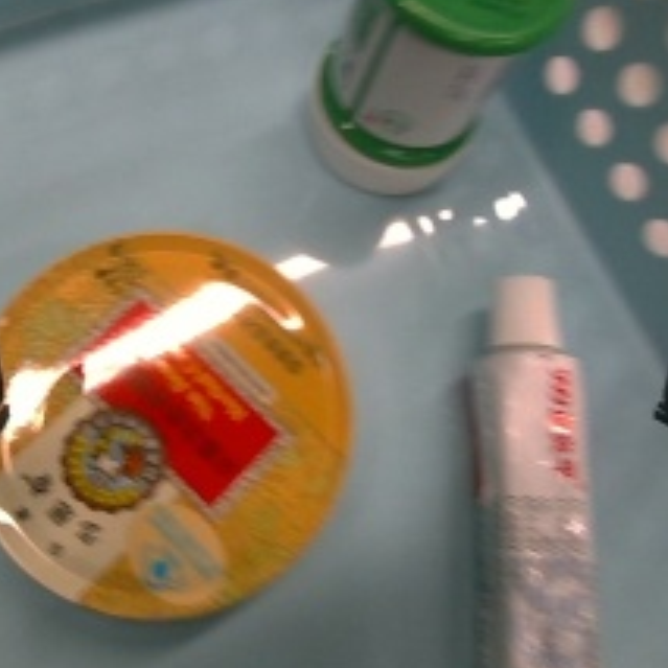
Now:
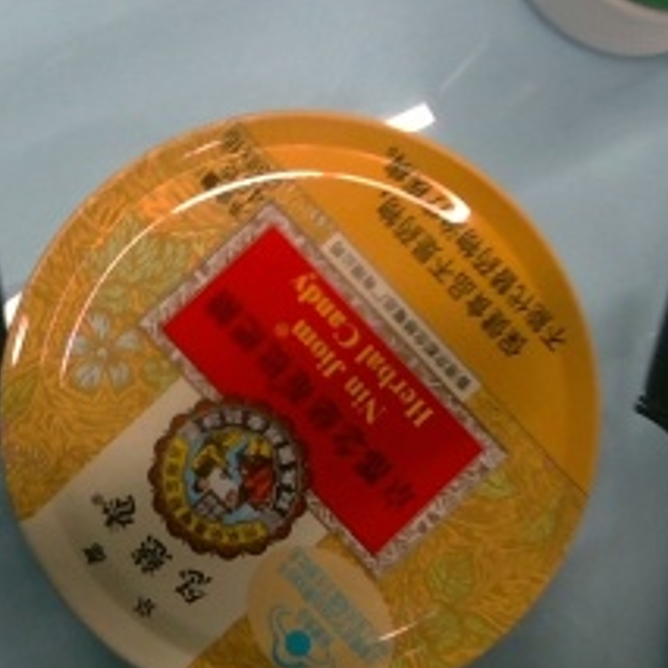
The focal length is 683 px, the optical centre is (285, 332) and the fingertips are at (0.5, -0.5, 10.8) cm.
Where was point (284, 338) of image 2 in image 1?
[147, 369]
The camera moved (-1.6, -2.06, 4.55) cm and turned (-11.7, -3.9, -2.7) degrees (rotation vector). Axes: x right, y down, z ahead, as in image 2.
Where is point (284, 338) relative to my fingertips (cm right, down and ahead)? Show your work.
Same point in image 1: (147, 369)
Lens distortion: small
Without the rotation = (147, 369) rotated by (11.7, 3.9, 2.7) degrees = (195, 224)
Disparity in y = 224 - 338 = -114 px
Pixels from centre = 224 - 332 = -108 px
Depth = (focal length · move down - pixels from centre · move ahead) / disparity = (683 · (-2.06) - (-108) · 4.55) / (-114) = (-1406.98 - (-491.4)) / (-114) = -915.58 / (-114) = 8.0 cm
Right of the camera = (x - centre x) · depth / focal length = (284 - 285) · 8.0 / 683 = 0.0 cm
Down from the camera = (y - centre y) · depth / focal length = (338 - 332) · 8.0 / 683 = 0.1 cm
From the fingertips = (right, down, depth) - fingertips = (0.0, 0.1, 8.0) - (0.5, -0.5, 10.8) = (-0.5, 0.6, -2.8) cm
Would the fingertips close on that exact spot? maybe
